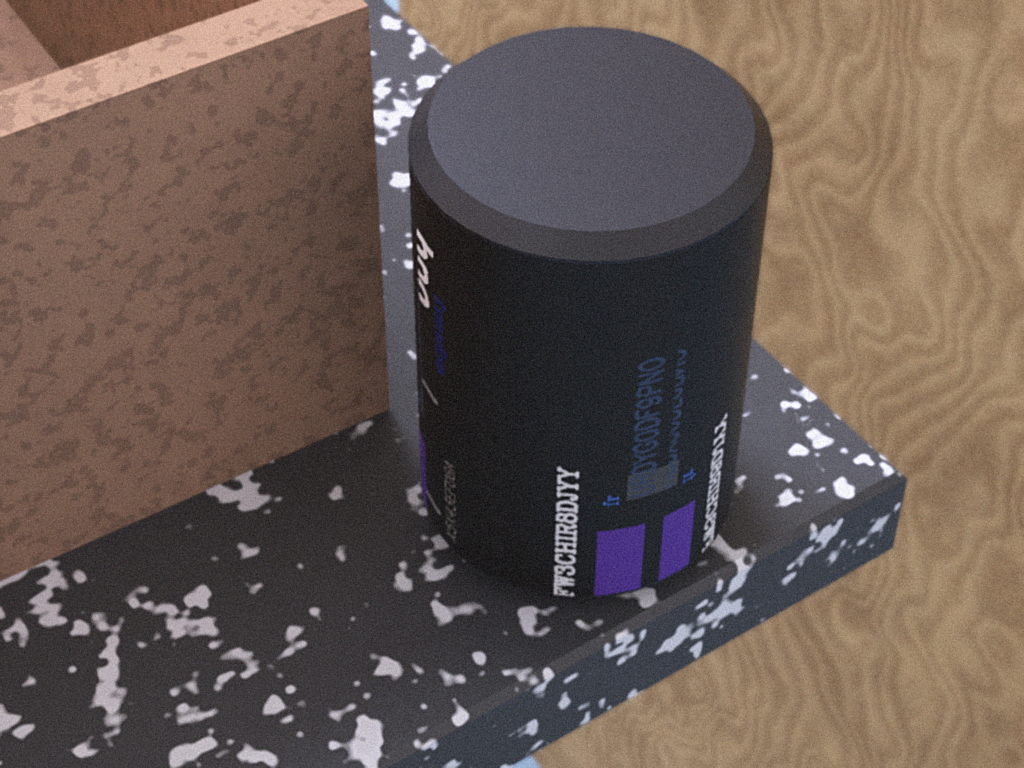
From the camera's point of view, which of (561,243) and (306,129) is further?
(306,129)

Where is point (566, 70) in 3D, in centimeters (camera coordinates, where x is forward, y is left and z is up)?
(43.5, -1.1, 6.5)

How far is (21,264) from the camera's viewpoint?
425mm

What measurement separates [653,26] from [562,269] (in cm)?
62.6

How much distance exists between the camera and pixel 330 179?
1.505 feet

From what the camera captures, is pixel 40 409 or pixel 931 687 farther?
pixel 931 687

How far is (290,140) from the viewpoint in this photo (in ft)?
1.46

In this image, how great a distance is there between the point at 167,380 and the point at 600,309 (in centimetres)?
11.3

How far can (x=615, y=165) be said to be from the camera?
1.356ft

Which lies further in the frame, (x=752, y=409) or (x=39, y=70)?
(x=39, y=70)

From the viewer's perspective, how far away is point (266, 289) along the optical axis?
1.539ft

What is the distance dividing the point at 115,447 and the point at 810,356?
0.58 meters

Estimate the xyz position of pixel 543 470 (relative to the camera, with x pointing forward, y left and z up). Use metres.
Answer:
(0.443, -0.007, -0.018)

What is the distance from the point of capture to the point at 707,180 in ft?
1.35

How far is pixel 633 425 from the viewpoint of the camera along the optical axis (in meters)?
0.43

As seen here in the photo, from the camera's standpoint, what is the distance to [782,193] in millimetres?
971

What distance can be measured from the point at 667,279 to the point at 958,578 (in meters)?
0.61
